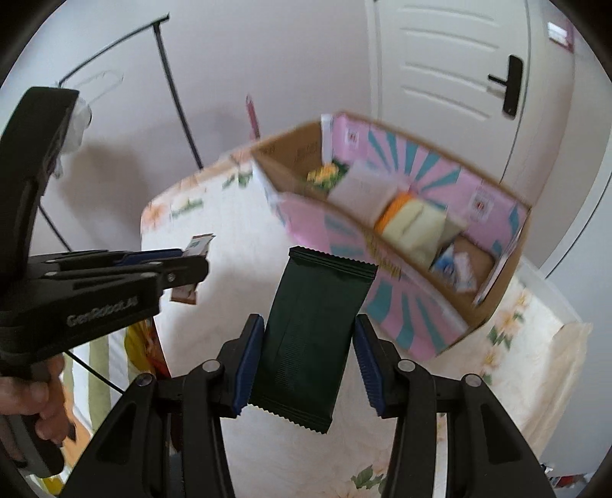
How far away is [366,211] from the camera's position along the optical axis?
0.241m

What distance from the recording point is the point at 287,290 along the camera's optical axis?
0.123m

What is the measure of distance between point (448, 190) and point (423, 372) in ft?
0.817

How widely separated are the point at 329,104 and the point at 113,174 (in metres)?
0.996

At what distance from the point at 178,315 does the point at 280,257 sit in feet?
0.482

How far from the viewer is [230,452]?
0.151 meters

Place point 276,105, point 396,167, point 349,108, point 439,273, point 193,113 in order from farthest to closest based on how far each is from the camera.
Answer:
point 349,108 → point 276,105 → point 193,113 → point 396,167 → point 439,273

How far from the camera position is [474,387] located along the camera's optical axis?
0.056 meters

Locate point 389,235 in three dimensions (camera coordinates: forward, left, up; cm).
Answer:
(22.9, -8.5, 2.7)

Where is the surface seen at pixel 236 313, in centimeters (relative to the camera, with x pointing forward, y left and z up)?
(24.5, 7.6, -5.7)

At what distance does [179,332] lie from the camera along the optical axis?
233 mm

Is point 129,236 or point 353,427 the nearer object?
point 353,427

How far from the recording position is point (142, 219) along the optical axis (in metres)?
0.387

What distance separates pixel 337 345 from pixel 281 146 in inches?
11.04

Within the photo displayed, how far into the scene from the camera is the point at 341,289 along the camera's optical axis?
0.398ft

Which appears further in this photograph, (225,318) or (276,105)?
(276,105)

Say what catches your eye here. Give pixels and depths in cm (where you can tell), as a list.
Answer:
- dark green snack bar (310, 337): 11.0 cm
- white door (451, 69)
- white sachet (197, 247): 15.3 cm
- black wire rack leg (176, 96)

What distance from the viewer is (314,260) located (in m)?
0.130
